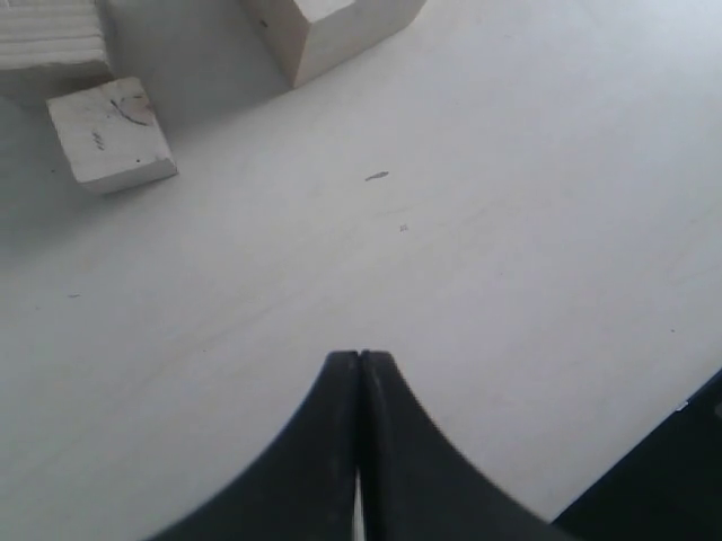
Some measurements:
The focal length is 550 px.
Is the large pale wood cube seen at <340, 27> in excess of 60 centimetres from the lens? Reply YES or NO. NO
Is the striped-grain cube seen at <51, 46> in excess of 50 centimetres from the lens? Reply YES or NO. NO
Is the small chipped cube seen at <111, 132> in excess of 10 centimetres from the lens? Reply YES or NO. YES
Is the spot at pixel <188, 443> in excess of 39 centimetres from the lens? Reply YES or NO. NO
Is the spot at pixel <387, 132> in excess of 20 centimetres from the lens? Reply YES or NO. YES
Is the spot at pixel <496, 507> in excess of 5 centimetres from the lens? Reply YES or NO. YES
